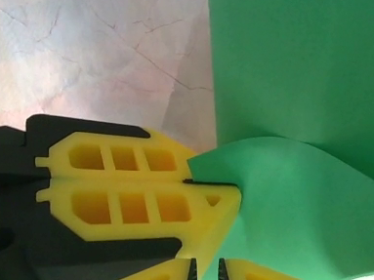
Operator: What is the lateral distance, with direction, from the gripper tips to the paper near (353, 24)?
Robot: Estimate: 3.3 cm to the right.
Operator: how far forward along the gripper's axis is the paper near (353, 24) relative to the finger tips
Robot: Around 2.2 cm to go.
